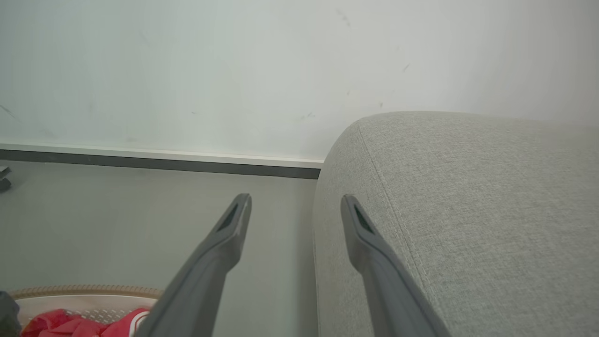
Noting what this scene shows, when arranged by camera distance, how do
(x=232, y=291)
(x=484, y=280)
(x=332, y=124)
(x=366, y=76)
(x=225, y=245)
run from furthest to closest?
(x=332, y=124) → (x=366, y=76) → (x=232, y=291) → (x=484, y=280) → (x=225, y=245)

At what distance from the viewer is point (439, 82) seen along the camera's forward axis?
21.15 inches

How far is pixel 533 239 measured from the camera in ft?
0.501

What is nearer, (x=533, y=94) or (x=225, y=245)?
(x=225, y=245)

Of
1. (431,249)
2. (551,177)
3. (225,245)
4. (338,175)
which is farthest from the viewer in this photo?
(338,175)

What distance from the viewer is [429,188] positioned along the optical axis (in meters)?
0.206

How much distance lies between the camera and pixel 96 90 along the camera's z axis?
554mm

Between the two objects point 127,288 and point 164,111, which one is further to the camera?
point 164,111

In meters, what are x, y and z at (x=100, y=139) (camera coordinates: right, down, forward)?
(-0.576, -0.136, 0.647)

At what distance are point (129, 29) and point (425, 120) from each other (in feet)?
2.002

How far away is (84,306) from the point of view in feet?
1.000

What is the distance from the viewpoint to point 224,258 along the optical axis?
0.266 ft

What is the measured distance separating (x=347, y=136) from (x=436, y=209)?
0.585 ft

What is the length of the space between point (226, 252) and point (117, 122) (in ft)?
2.420

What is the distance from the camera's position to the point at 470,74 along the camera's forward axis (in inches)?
20.50

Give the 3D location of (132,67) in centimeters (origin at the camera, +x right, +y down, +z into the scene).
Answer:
(-39.1, -27.9, 52.1)

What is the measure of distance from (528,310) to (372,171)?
0.540ft

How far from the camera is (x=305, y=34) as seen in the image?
1.573 ft

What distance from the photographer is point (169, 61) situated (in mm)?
514

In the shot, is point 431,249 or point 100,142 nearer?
point 431,249

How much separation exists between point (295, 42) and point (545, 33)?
0.547 m

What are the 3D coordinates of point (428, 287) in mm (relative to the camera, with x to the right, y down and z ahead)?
(88, 69, 153)

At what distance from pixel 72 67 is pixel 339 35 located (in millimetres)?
631
